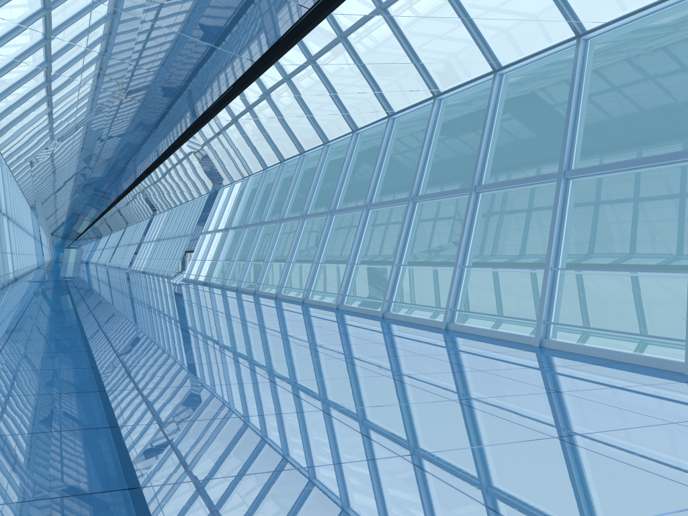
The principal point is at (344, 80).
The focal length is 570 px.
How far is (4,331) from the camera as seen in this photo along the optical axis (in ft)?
22.5

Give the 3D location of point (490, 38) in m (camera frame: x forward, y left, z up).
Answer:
(8.37, -2.16, 0.62)

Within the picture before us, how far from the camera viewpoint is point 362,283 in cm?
3469

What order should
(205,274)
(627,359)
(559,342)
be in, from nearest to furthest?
(627,359) → (559,342) → (205,274)

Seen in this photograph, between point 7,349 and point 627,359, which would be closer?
point 7,349

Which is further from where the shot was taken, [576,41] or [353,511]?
[576,41]

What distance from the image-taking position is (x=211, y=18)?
698cm

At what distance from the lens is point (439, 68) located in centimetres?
981

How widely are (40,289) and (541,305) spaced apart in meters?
13.9

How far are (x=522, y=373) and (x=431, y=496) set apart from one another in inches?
131

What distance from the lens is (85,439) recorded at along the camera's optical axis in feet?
9.45

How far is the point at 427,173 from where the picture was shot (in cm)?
4286

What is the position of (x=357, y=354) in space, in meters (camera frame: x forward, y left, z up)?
(5.99, -0.14, -2.88)

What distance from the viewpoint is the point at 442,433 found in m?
3.21

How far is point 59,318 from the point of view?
856 centimetres

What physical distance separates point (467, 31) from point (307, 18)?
92.4 inches

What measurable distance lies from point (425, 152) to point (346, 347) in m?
5.96

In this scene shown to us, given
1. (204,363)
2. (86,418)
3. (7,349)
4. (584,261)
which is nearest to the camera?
(86,418)

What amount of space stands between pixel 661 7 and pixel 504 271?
134 ft

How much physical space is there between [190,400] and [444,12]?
15.8ft

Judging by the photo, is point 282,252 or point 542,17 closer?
point 542,17

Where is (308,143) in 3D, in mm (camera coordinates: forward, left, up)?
(16926, 1070, -1866)

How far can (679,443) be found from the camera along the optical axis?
3.17m
